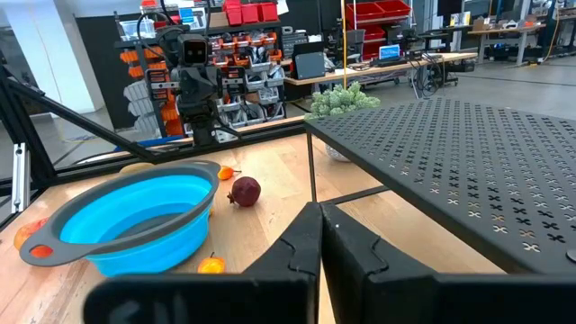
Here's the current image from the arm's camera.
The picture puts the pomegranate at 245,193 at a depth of 398 mm.
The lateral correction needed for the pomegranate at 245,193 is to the left.
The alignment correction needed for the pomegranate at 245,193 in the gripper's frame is 72 mm to the left and 121 mm down.
